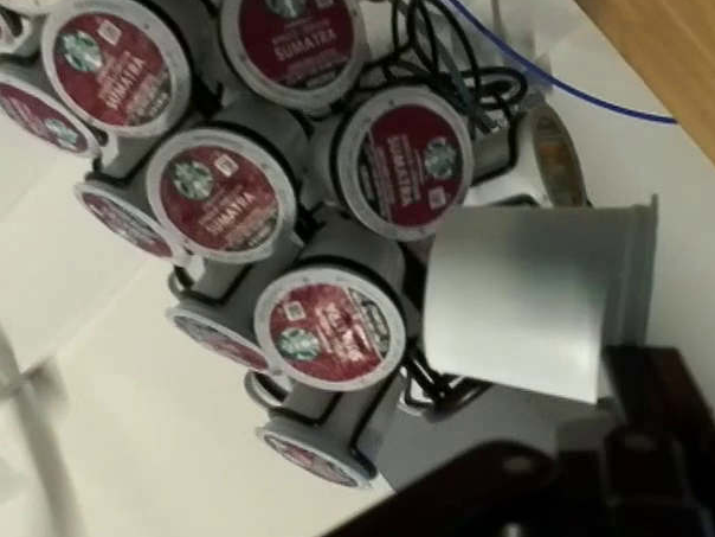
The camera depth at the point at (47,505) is 0.777m.
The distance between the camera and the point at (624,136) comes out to 0.961m.
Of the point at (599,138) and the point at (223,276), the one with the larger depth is the point at (599,138).
